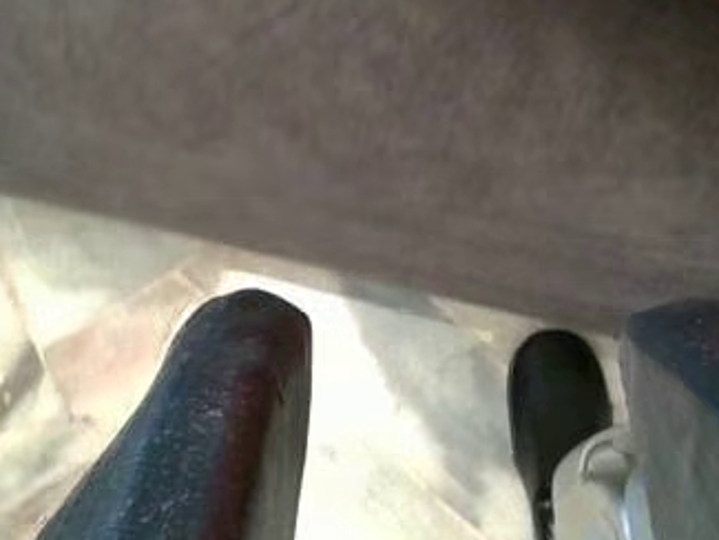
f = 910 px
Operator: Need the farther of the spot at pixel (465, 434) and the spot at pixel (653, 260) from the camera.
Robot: the spot at pixel (465, 434)
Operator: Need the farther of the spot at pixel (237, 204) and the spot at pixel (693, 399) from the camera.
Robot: the spot at pixel (237, 204)
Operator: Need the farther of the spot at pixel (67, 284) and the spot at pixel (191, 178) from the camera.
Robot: the spot at pixel (67, 284)
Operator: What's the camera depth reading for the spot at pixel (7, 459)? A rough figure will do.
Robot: 27 inches
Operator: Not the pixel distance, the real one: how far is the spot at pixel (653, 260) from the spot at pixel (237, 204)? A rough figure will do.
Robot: 5 inches
